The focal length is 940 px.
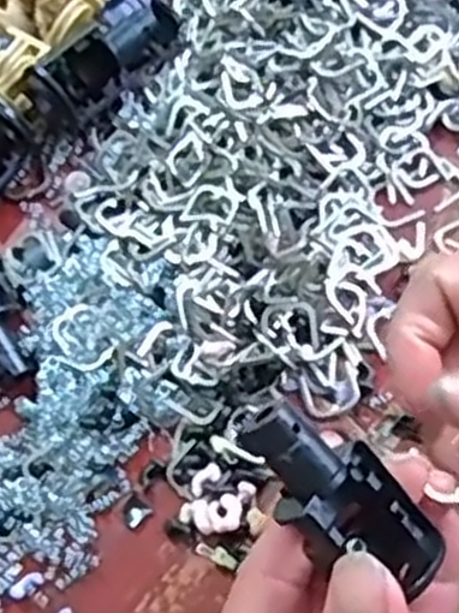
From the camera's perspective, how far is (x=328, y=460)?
0.686 ft

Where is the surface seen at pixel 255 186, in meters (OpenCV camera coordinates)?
(0.009, -0.041, 0.330)

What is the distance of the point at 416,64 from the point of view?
0.346 meters

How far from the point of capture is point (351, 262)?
32.4cm

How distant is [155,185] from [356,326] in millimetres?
88

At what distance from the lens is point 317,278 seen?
12.63 inches

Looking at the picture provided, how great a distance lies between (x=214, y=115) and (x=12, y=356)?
110 millimetres

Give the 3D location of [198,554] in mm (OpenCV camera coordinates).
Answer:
(-10, 80, 298)

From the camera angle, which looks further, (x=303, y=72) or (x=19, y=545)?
(x=303, y=72)

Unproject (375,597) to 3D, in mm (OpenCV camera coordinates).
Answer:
(31, 62, 195)

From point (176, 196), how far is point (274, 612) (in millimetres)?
163

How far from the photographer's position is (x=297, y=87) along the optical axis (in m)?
0.338

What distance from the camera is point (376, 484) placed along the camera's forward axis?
8.49 inches

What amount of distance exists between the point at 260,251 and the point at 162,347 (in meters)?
0.047

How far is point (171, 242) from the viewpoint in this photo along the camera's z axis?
327mm

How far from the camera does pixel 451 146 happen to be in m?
0.343

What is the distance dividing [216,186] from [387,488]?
149 millimetres

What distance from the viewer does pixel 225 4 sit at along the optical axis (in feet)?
1.186

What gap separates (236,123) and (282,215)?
0.039 meters
